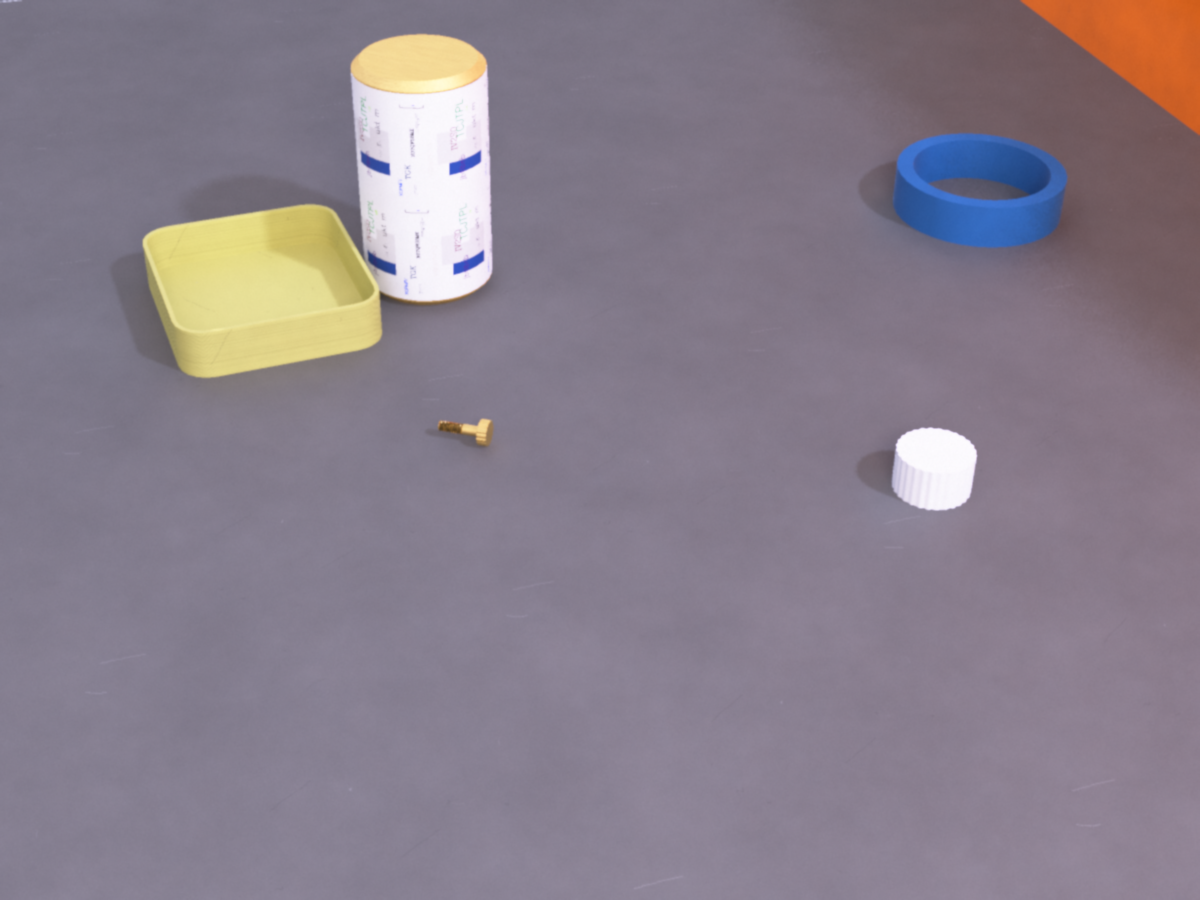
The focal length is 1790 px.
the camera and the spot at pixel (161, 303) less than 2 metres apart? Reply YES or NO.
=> YES
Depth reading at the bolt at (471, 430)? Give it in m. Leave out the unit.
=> 0.812
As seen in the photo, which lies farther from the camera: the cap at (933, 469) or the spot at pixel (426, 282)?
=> spot at pixel (426, 282)
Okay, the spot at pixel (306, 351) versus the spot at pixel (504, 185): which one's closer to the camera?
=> spot at pixel (306, 351)
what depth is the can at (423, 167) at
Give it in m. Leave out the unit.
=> 0.870
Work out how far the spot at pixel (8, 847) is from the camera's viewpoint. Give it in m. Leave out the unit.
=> 0.614
